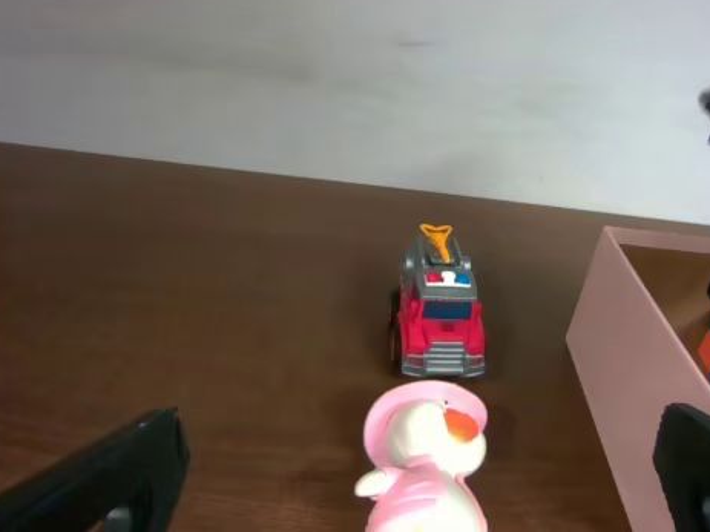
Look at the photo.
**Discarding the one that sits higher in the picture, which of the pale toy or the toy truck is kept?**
The pale toy

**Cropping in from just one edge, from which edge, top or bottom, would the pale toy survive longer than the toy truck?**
Top

